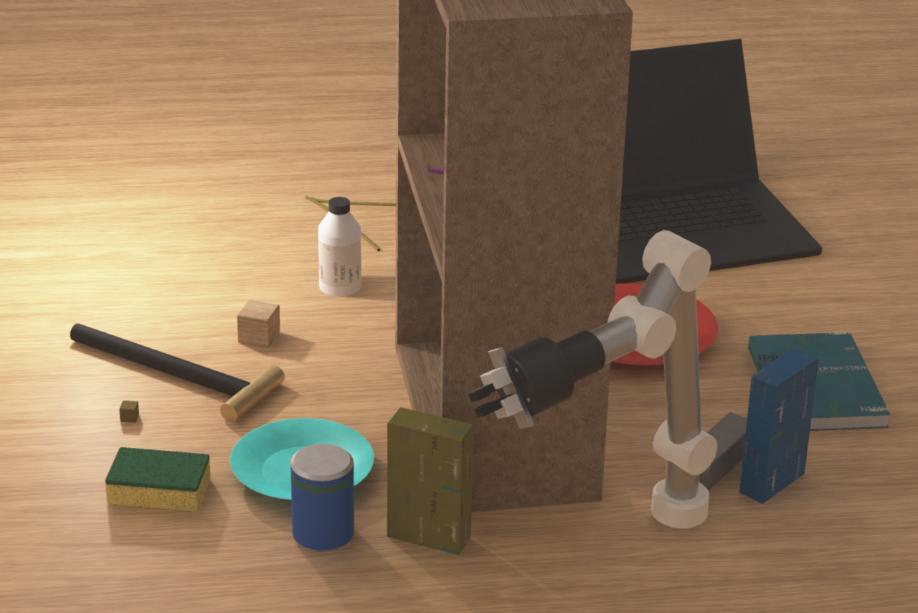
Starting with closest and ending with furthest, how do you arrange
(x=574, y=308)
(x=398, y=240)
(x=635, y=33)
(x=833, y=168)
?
1. (x=574, y=308)
2. (x=398, y=240)
3. (x=833, y=168)
4. (x=635, y=33)

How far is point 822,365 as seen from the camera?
9.573ft

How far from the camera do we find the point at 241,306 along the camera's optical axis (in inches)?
120.63

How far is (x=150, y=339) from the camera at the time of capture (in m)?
2.98

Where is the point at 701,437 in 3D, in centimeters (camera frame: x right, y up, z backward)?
(28.7, -15.5, -257.3)

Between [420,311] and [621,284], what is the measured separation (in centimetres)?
32.9

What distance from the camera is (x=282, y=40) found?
3.86 metres

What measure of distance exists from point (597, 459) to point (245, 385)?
49.6cm

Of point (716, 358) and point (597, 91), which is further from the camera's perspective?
point (716, 358)

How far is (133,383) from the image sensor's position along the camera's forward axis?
288.5 cm

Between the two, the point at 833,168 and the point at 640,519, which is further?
the point at 833,168

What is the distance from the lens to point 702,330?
300.3 cm

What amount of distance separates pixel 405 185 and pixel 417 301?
0.18 meters

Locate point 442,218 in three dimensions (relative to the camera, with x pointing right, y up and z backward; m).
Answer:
(-0.020, 0.105, -2.600)

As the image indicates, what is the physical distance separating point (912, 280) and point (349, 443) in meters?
0.93

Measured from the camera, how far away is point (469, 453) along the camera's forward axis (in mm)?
2529

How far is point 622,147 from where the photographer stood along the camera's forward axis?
7.968ft
